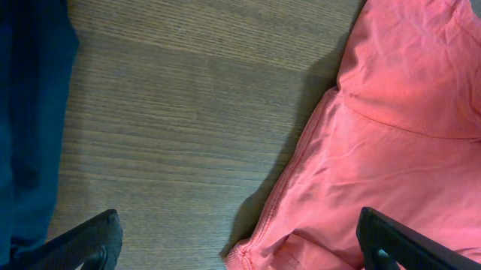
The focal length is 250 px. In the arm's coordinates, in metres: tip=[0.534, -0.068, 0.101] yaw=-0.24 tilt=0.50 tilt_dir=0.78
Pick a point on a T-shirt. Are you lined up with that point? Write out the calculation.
T-shirt: pixel (386, 157)
Spot straight below the gripper: (203, 172)
Offset right in the image ≈ 0.185 m
Offset up in the image ≈ 0.007 m
Image right, in the arm's axes = (cos(yaw), sin(yaw)) = (cos(-0.24), sin(-0.24)) = (0.971, -0.238)
Image up, in the arm's axes = (-sin(yaw), cos(yaw)) = (0.238, 0.971)
Move = offset right × image right + offset up × image up = 0.185 × (0.971, -0.238) + 0.007 × (0.238, 0.971) = (0.181, -0.037) m
New position = tip + move = (0.534, -0.068) + (0.181, -0.037) = (0.715, -0.105) m
Distance to move = √(0.181² + (-0.037)²) = 0.185 m
Lined up (within 0.02 m)? 0.185 ≥ 0.02, so no
